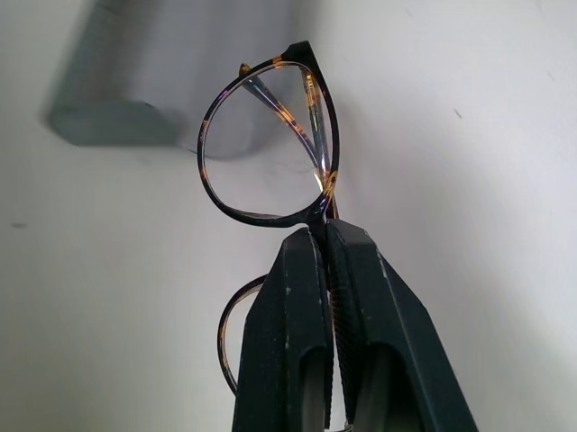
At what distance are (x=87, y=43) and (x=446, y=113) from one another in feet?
0.67

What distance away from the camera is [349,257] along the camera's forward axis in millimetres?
74

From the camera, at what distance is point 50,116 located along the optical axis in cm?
18.0

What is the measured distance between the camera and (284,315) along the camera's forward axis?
6.5 centimetres

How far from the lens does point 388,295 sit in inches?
2.58

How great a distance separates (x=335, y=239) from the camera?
0.08 meters

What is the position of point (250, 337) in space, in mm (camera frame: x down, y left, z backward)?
(22, 6, -64)

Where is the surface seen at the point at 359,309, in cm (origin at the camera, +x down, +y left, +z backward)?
(1.7, -1.3, -6.3)

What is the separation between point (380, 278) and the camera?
0.07 metres

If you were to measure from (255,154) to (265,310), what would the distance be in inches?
4.24

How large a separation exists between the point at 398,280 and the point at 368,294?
0.01m

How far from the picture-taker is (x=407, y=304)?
0.221 feet

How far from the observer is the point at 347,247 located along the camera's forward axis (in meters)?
0.08

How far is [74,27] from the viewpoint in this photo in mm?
201

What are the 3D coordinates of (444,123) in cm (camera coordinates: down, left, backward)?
(-5.0, -8.8, -19.4)
